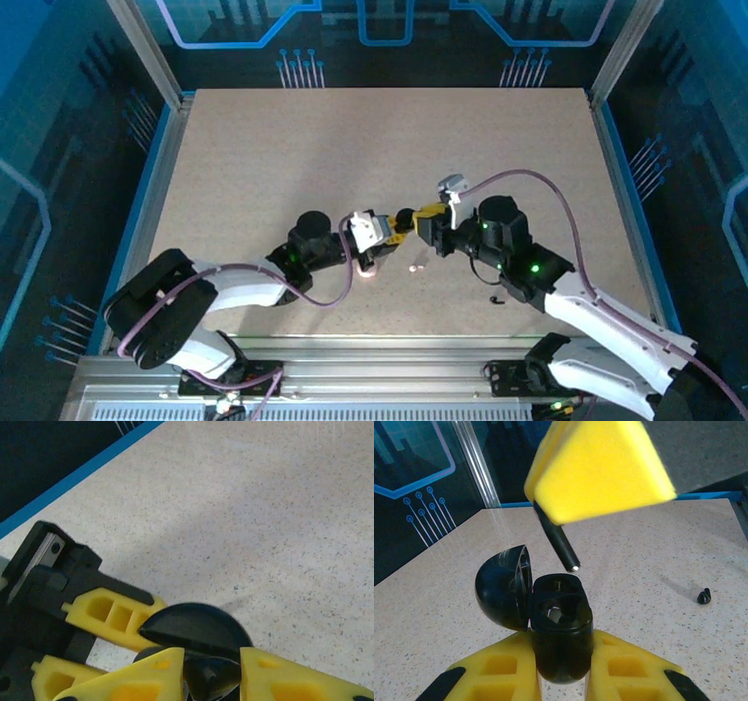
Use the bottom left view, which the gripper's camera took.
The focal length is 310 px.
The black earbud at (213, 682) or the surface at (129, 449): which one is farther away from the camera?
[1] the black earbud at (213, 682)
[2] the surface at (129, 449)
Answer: [2]
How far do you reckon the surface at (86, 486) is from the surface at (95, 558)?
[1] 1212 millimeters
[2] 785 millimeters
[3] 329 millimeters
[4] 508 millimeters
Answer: [4]
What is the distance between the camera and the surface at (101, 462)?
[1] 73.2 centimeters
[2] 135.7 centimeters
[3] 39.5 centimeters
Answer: [1]
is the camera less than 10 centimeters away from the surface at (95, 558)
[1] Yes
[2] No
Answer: [2]
